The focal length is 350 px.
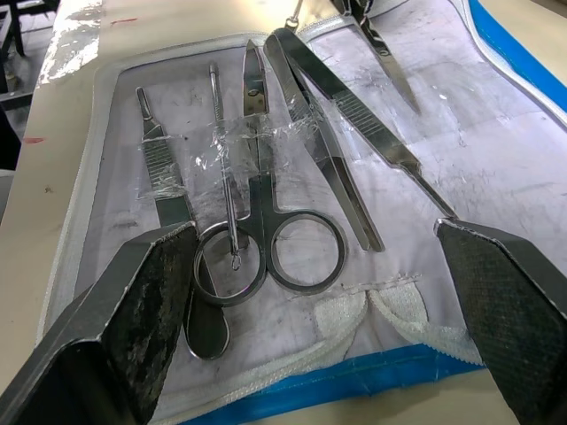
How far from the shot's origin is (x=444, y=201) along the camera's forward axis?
112 mm

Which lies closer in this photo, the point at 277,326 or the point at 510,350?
the point at 510,350

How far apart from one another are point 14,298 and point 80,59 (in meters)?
0.137

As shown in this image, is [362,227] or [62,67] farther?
[62,67]

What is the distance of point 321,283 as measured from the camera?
0.327 feet

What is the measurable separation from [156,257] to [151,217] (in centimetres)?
4.7

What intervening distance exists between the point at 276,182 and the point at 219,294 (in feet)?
0.138

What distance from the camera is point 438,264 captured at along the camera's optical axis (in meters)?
0.100

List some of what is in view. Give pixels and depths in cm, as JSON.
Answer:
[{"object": "instruments", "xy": [267, 177], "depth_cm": 11.9}]

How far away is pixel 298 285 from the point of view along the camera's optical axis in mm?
100

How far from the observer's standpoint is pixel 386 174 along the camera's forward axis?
0.118 m

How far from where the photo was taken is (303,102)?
12.9cm

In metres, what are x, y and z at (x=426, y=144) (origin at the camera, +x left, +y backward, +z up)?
(-0.053, -0.127, 0.023)

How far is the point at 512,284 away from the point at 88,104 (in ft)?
0.559

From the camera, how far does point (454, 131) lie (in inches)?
5.01

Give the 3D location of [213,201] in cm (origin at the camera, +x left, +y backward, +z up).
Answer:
(2.3, -11.6, 0.2)

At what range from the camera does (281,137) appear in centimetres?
12.0

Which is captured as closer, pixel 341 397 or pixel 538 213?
pixel 341 397
